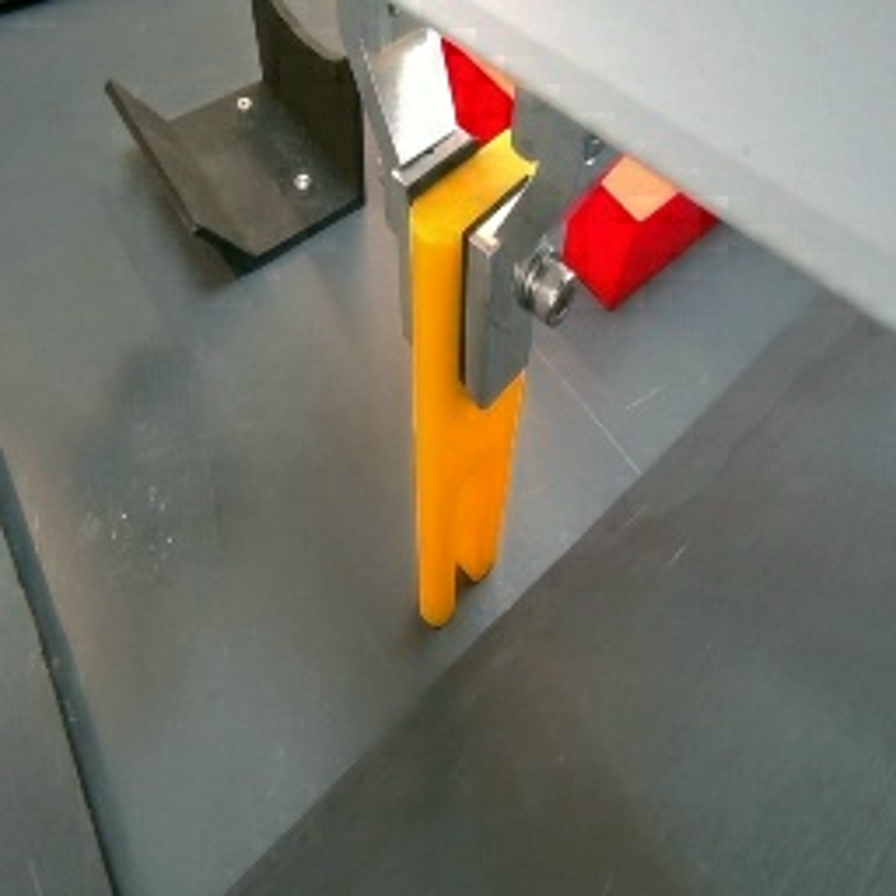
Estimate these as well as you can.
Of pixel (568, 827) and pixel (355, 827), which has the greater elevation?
It's pixel (568, 827).
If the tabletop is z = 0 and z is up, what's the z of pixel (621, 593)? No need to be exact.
It's 40 mm up.
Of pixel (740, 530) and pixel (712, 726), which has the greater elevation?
It's pixel (712, 726).
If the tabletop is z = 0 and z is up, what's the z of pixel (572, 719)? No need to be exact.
It's 56 mm up.
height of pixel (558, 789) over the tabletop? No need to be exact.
It's 65 mm up.
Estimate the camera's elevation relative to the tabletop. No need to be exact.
The camera is at 227 mm.
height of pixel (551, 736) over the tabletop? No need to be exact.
Its height is 55 mm.
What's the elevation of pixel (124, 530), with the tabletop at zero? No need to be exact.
It's 0 mm up.
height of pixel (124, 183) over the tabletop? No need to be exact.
Its height is 0 mm.
